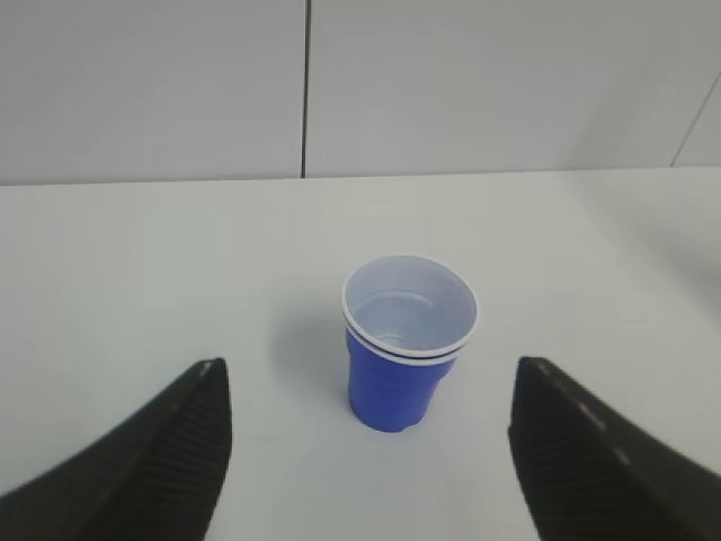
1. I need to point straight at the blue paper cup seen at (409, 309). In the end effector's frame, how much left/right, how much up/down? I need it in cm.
right by 2.5 centimeters, down by 7.6 centimeters
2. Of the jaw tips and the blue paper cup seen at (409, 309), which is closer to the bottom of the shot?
the jaw tips
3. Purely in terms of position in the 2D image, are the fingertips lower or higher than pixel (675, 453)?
higher
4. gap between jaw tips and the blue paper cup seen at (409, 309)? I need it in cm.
20.8 centimeters
